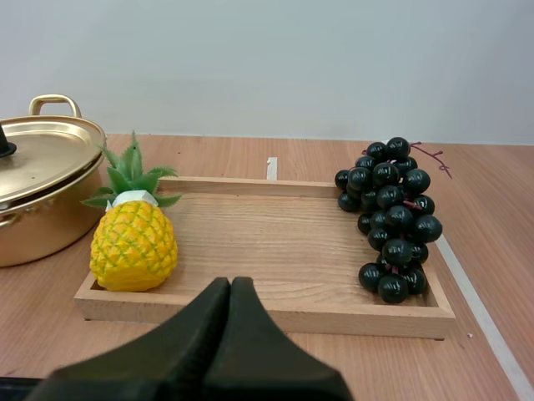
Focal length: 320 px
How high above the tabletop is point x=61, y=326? 0.000 m
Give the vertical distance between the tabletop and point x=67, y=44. 0.122 m
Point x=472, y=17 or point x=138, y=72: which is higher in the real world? point x=472, y=17
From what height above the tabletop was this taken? 0.213 m
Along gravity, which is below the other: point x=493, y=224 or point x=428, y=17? point x=493, y=224
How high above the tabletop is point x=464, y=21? 0.156 m
